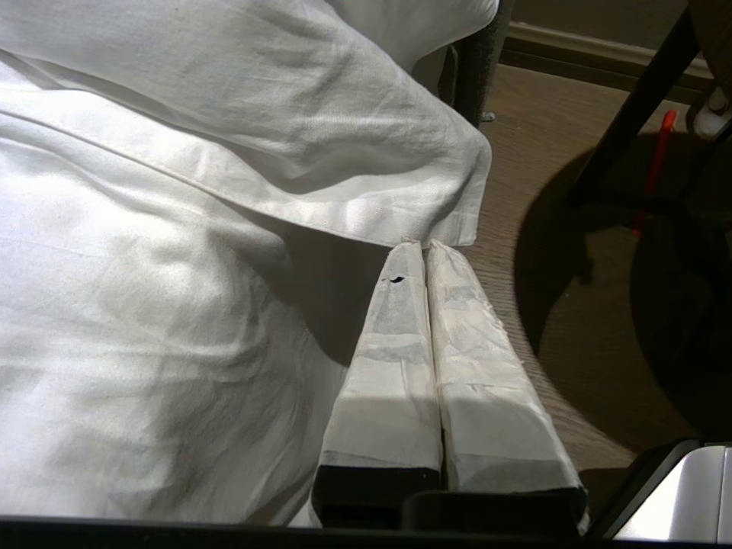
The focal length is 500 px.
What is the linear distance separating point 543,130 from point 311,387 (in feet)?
2.177

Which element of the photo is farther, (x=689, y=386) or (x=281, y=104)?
(x=689, y=386)

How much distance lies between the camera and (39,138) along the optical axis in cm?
14.4

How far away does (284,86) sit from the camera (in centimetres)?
14.4

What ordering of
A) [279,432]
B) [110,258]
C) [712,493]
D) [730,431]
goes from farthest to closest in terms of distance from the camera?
[730,431] > [712,493] > [279,432] > [110,258]

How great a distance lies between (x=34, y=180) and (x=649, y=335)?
2.440ft

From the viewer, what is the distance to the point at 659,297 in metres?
0.695

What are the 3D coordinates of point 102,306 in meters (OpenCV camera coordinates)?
(-0.073, 0.009, 0.139)

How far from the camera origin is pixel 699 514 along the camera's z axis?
1.261ft

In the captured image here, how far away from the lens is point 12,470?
0.124 m

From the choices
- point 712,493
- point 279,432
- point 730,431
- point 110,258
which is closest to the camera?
point 110,258

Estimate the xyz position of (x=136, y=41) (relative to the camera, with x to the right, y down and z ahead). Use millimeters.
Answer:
(-60, -61, 132)

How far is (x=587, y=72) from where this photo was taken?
778mm

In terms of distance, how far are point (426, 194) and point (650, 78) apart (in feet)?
1.356

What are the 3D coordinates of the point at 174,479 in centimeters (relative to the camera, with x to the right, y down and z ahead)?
(-5.9, 6.3, 15.3)

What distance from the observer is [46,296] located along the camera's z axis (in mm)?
135

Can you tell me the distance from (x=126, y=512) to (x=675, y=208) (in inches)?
30.17

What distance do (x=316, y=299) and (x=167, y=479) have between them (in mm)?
105

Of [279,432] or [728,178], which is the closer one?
[279,432]

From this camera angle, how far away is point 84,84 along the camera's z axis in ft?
0.482

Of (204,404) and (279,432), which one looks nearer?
(204,404)

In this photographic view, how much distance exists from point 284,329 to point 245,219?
0.059 meters

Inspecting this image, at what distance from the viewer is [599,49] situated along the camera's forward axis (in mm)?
749
